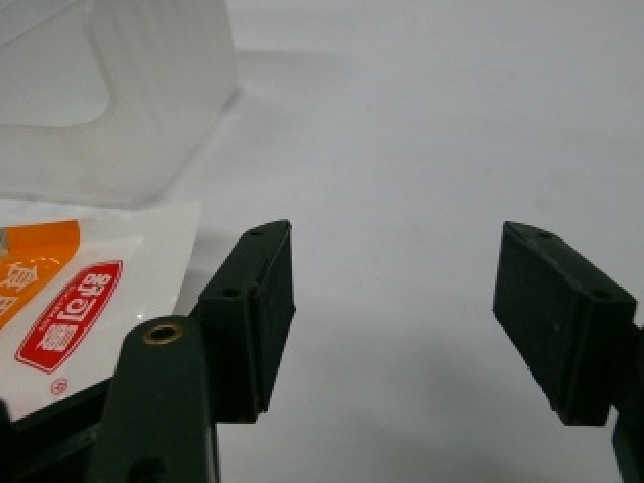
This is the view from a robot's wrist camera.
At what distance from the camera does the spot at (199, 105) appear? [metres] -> 0.251 m
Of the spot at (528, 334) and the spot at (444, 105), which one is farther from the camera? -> the spot at (444, 105)
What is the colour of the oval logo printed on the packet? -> The oval logo on the packet is red.
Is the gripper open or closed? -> The gripper is open.
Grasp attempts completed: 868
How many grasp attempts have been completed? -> A total of 868 grasp attempts have been completed.
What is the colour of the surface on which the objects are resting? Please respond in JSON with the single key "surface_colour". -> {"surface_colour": "white"}
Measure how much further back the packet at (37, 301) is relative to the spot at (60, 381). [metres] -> 0.027 m
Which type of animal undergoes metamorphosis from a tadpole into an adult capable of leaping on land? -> A frog
